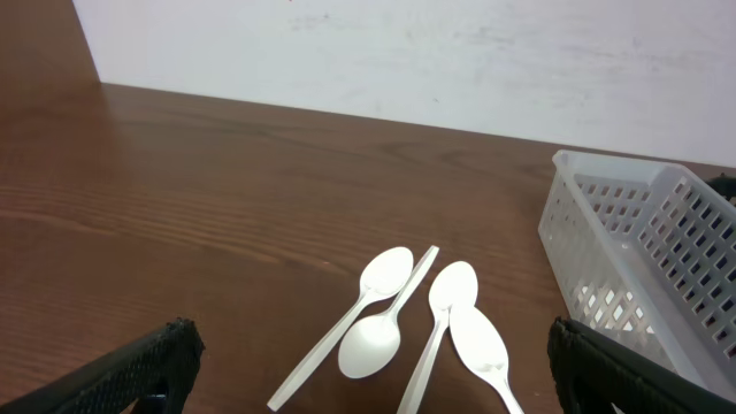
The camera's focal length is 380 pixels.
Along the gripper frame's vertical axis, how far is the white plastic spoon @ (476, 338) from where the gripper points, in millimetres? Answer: Down: 137 millimetres
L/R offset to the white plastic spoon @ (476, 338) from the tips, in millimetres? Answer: Right: 79 millimetres
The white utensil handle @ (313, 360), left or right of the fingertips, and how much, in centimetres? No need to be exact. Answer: Left: 4 centimetres
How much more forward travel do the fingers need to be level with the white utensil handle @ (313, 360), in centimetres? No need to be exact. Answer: 12 centimetres
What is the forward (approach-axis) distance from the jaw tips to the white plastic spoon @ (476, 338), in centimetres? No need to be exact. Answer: 13 centimetres
